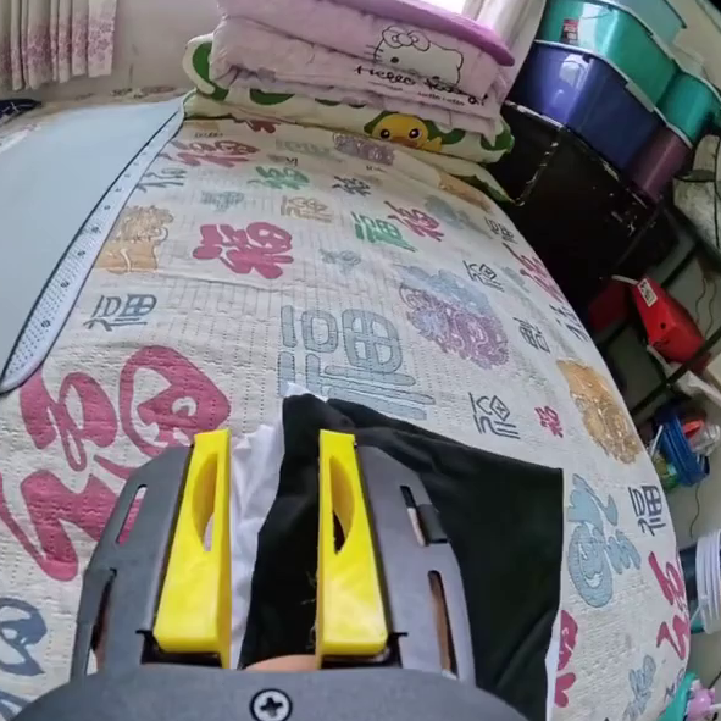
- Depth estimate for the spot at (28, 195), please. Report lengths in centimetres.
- 51.0 centimetres
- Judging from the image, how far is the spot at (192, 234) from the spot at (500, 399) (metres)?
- 0.607 metres
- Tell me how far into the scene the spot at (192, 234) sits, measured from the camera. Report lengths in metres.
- 0.564 metres
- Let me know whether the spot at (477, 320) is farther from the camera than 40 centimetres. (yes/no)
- yes
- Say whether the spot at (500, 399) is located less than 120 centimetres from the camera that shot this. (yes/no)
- yes
